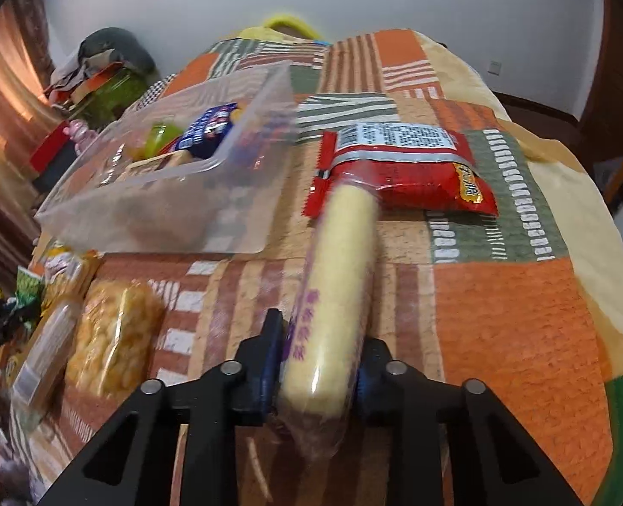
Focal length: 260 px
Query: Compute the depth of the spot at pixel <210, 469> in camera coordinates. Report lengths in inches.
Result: 1.6
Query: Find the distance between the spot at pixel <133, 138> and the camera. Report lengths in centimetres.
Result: 24.6
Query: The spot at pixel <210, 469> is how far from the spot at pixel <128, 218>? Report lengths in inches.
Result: 6.4
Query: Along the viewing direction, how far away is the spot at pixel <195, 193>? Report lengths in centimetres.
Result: 11.7
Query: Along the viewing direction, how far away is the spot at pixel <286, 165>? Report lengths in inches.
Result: 7.8
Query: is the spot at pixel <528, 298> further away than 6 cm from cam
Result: Yes
